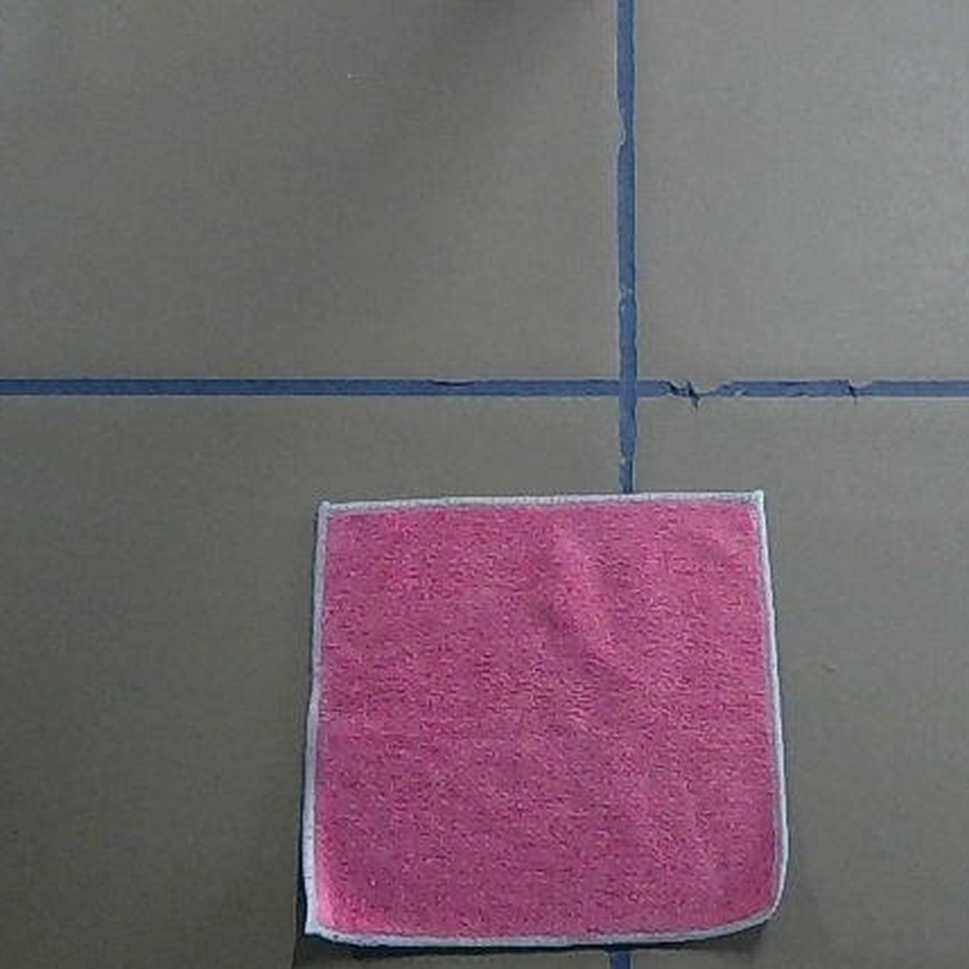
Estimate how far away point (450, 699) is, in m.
0.831
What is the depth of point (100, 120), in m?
0.957
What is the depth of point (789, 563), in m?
0.861
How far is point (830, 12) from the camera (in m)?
0.988
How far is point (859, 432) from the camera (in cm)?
89.1
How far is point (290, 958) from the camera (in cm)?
78.4
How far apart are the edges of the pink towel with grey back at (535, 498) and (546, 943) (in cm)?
23.9
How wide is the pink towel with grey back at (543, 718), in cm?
24.7
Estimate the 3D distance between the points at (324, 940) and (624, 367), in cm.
35.4
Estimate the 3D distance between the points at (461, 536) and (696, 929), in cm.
24.5
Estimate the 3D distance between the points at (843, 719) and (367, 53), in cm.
51.0
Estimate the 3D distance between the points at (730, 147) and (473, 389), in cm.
22.3
